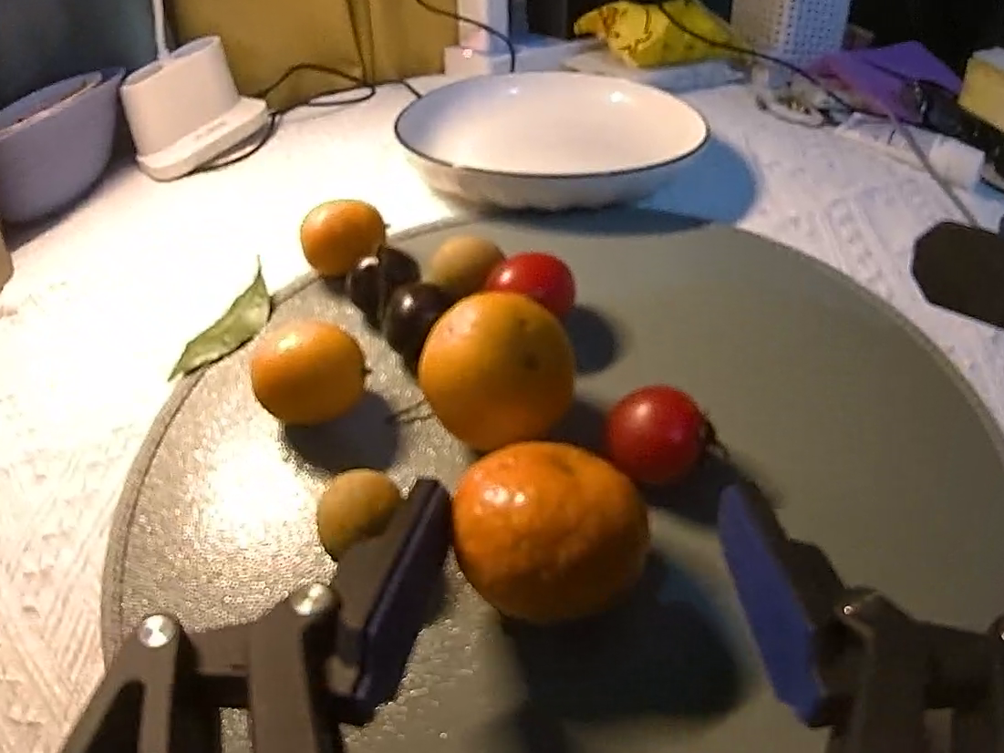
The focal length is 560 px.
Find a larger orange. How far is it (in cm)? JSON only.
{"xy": [495, 368], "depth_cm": 13.8}
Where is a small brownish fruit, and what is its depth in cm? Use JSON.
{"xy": [359, 512], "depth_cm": 12.1}
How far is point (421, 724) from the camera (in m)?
0.10
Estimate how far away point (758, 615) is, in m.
0.09
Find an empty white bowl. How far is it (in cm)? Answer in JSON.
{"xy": [547, 137], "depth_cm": 32.8}
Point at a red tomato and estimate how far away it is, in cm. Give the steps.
Pixel: (656, 432)
Opposite edges: (621, 399), (692, 471)
Span in pixels = √((692 - 621)² + (471 - 399)²) = 101 px
Actual span ≈ 2.7 cm
Distance = focal length · actual span / span in pixels = 560 · 2.7 / 101 = 15.0 cm
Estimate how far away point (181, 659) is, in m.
0.05
